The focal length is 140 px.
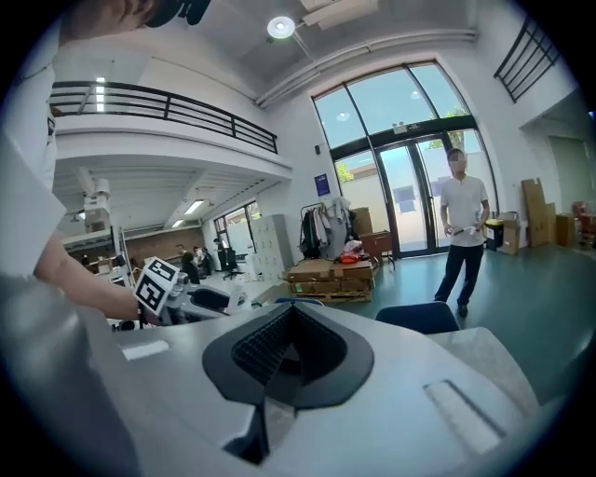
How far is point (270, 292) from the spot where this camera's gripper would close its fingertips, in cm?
312.5

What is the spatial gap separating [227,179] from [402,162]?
379.3 cm

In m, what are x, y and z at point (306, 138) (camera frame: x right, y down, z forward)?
(0.242, -2.250, 2.925)

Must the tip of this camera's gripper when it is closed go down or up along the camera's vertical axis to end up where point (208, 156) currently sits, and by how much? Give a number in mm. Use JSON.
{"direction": "up", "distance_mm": 1123}

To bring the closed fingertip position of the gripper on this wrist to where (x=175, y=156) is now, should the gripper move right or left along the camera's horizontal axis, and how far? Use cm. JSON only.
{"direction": "left", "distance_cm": 143.9}

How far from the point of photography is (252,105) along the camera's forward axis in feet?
9.321

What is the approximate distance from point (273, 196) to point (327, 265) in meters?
2.478

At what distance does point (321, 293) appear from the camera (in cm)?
192.8

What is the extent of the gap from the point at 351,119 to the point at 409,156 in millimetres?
1459

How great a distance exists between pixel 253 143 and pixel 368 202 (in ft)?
9.044

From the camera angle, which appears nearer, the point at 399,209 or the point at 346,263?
the point at 346,263

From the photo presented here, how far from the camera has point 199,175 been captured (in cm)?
209.3

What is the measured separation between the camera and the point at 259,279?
3950 millimetres

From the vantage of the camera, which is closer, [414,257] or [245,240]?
[414,257]

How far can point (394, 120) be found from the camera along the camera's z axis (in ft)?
6.798

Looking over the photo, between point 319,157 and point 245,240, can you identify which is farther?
point 245,240

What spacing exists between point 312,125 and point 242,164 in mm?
1978

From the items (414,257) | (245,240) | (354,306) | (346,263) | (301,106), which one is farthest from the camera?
(245,240)

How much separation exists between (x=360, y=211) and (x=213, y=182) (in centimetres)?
327.1

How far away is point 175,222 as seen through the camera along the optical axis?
417.7 centimetres

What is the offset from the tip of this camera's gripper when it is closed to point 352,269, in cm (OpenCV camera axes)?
(72.2, 39.4, 160.3)

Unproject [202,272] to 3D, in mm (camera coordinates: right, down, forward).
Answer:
(-3688, 1485, 4870)

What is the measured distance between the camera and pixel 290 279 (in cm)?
212.7

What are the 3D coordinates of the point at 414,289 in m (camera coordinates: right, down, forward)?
(1.633, 0.753, 1.545)

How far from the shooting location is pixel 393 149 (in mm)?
2284

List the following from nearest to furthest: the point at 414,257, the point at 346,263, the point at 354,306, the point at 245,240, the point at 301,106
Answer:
the point at 354,306 < the point at 346,263 < the point at 414,257 < the point at 301,106 < the point at 245,240

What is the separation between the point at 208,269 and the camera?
5.075 meters
